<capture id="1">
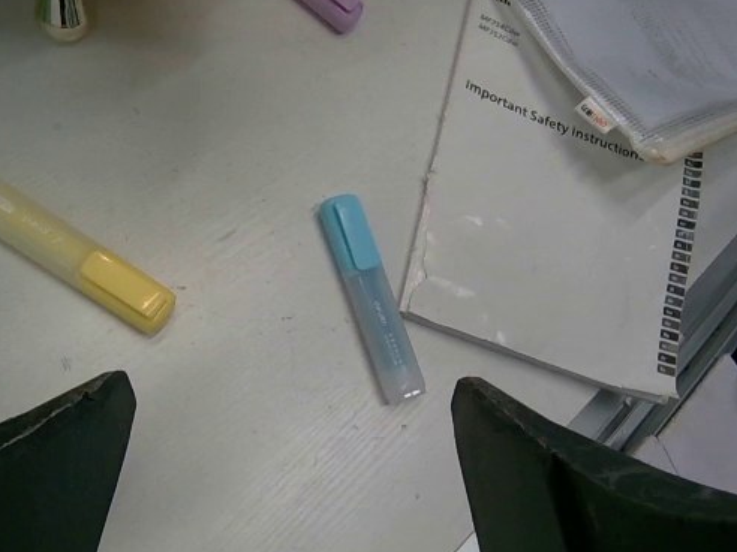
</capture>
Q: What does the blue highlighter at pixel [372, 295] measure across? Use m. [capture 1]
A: approximately 0.024 m
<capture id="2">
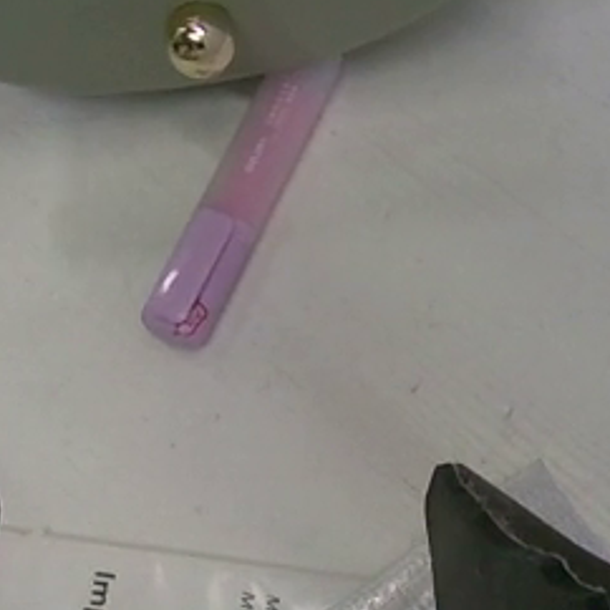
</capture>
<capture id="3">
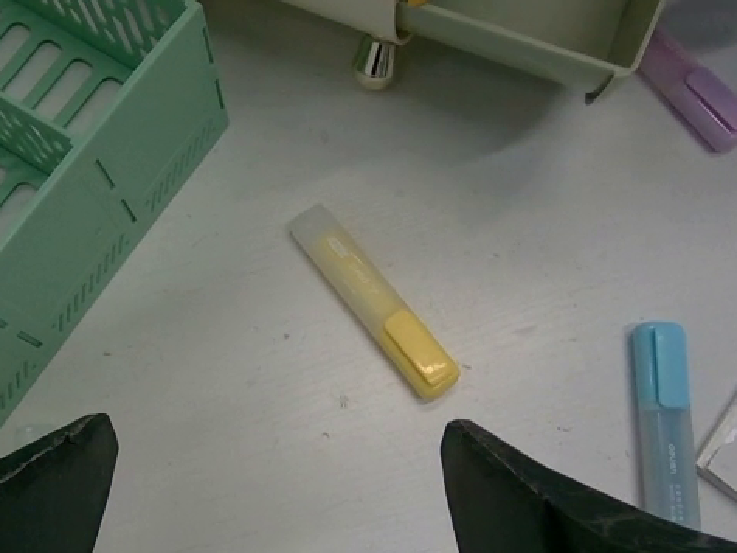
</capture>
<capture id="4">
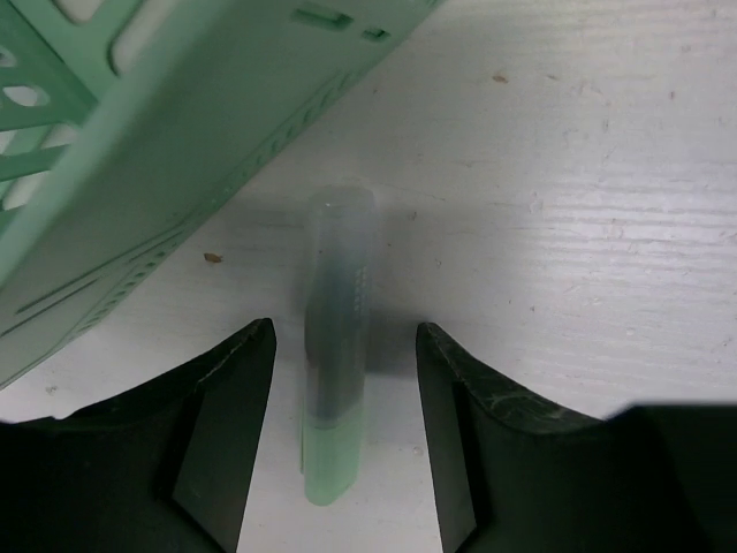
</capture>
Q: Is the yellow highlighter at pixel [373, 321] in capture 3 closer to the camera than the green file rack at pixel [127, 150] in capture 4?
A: no
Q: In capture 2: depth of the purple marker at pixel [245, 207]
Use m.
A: approximately 0.334 m
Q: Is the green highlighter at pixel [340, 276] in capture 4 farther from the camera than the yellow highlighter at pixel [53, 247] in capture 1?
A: no
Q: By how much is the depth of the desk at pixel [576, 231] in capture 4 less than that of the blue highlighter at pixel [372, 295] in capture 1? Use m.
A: 0.189 m
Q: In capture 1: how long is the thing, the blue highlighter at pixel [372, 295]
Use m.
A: approximately 0.116 m
